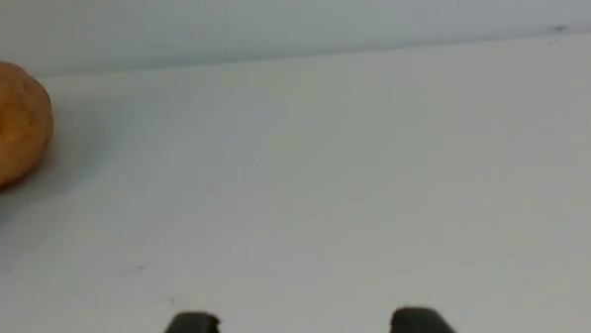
Please tell me whether point (130,292) or point (507,54) is farther from the camera. Format: JSON
Answer:
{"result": "point (507,54)"}
distance from camera to point (413,175), in inches? Format: JSON
Answer:
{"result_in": 17.7}
Tell me how far into the scene point (517,229) sits, measured from the camera. [inches] Format: JSON
Answer:
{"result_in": 16.1}
So how far away from us is point (553,197) in this picture, in inches? Format: JSON
Answer:
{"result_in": 16.8}
What depth would a depth sensor at the camera report for point (476,167), in inches? Format: JSON
Answer:
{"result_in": 17.8}
At what distance from the camera does point (158,223) appear, in inches? Format: JSON
Answer:
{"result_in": 16.9}
What's the 3D distance point (158,223) to point (517,229), in inches? Format: JSON
Answer:
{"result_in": 6.5}
